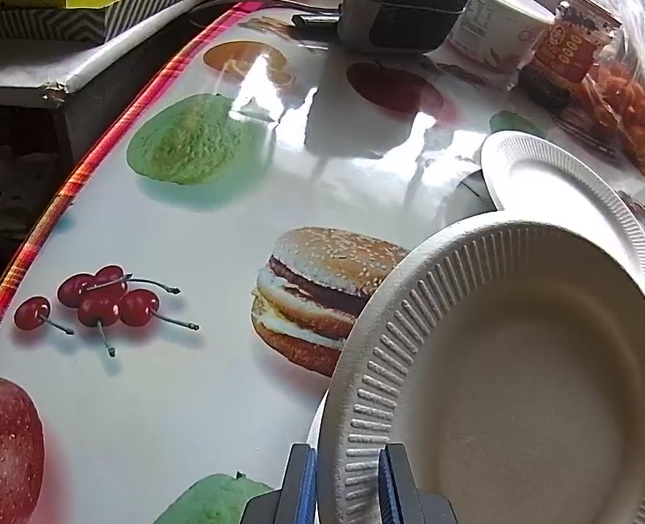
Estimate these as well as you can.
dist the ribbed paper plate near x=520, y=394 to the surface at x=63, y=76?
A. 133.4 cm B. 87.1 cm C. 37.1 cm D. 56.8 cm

C.

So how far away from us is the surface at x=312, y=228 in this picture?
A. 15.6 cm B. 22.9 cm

B.

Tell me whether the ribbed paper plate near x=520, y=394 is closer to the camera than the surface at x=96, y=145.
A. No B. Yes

B.

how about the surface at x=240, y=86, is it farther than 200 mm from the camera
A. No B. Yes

B.

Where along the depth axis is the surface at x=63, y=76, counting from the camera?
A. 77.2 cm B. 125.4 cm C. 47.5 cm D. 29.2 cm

D.

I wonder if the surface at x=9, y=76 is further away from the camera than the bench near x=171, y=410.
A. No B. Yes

B.

